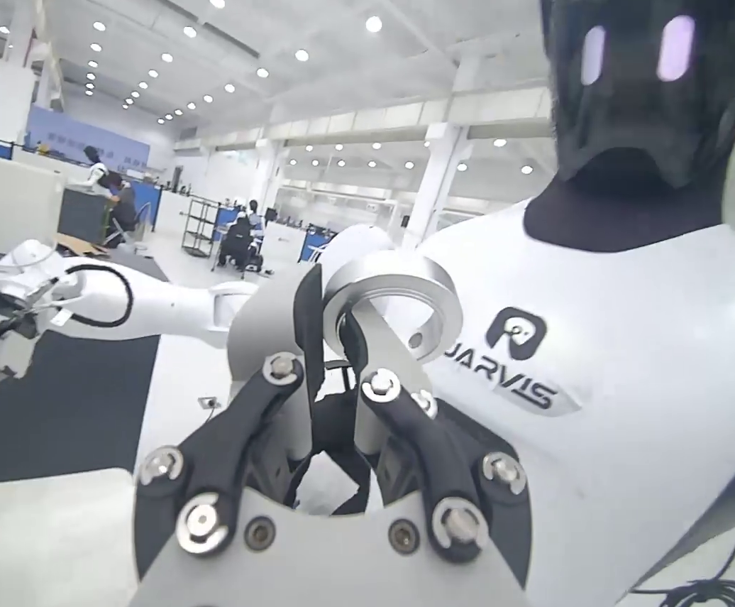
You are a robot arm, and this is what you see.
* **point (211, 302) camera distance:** 544 mm.
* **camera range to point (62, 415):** 924 mm.
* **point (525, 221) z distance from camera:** 288 mm.
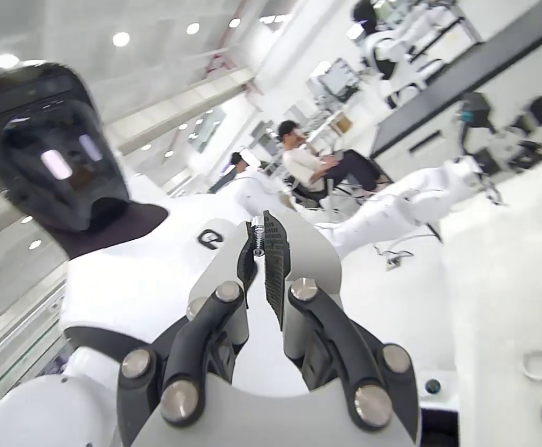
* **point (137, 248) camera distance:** 335 mm.
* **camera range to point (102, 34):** 3611 mm.
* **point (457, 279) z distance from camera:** 512 mm.
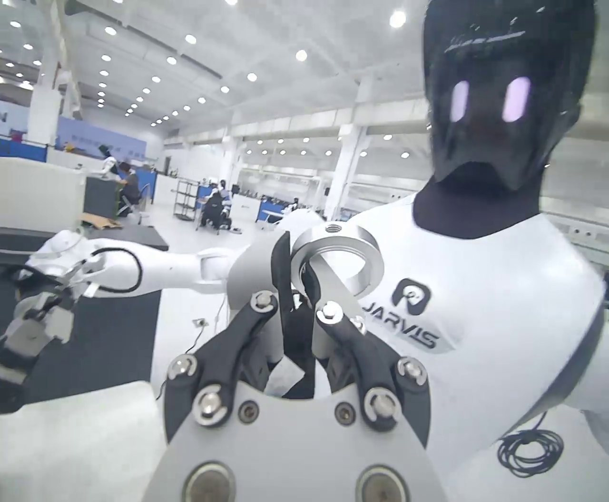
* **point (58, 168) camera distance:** 768 mm.
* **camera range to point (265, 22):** 4239 mm.
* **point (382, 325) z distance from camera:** 218 mm.
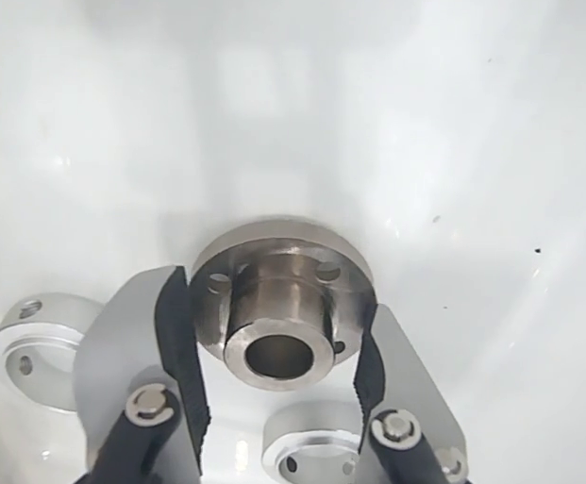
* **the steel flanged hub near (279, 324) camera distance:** 117 mm.
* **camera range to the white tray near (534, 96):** 106 mm.
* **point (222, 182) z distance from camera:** 119 mm.
